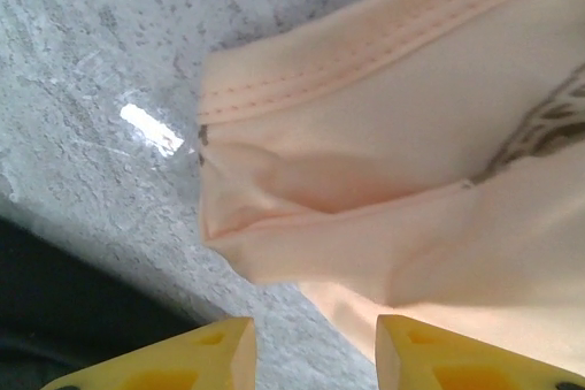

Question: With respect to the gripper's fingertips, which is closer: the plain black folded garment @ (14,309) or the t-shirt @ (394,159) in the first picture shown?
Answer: the t-shirt

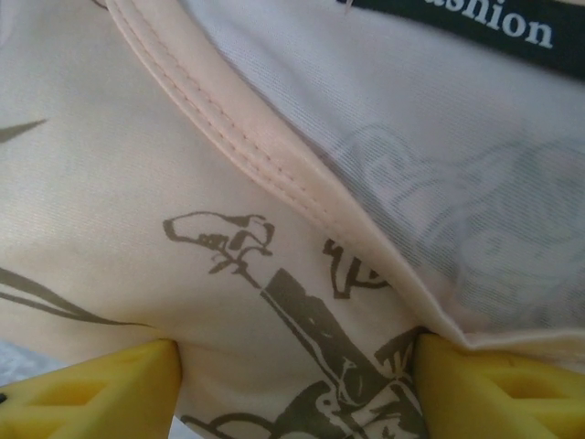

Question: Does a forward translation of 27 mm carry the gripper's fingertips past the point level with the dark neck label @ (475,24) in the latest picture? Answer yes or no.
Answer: no

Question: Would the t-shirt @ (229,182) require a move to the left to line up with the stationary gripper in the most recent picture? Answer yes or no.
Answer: no

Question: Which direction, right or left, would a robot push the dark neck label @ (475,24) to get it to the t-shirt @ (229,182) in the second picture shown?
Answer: left

